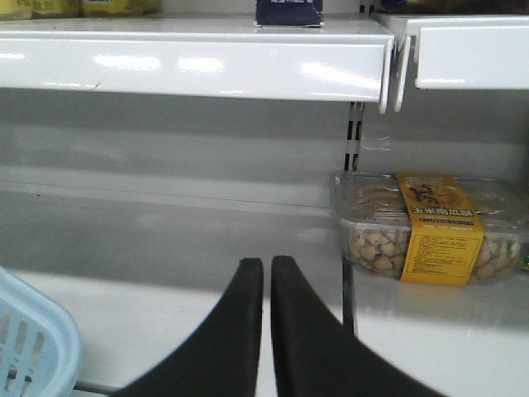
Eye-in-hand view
Input: What lateral and vertical jog brings the TCP onto the line toward the light blue basket? Give it in m. Roughly is fine.
Output: Jog 0.19 m to the left and 0.17 m down.
Input: For this image, determine the depth of the yellow label @ (447, 229). Give it in m. Roughly is fine.
Output: Maybe 0.43 m.
Input: Is the yellow label @ (447, 229) sitting left or right of the fingertips?
Output: The yellow label @ (447, 229)? right.
